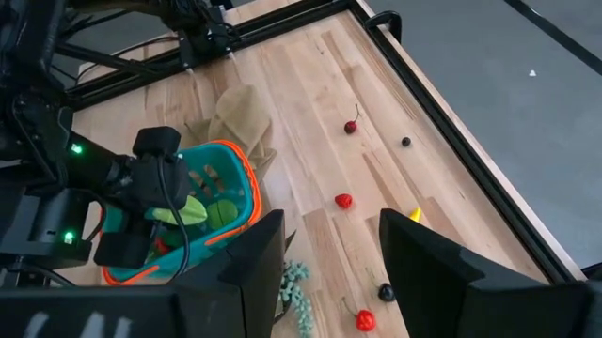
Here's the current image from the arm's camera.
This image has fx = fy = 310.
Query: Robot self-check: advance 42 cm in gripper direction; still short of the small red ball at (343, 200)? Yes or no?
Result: No.
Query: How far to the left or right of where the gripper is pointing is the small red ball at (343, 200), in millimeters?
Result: Right by 47 mm.
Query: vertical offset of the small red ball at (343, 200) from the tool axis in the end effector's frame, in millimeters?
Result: Down by 159 mm.
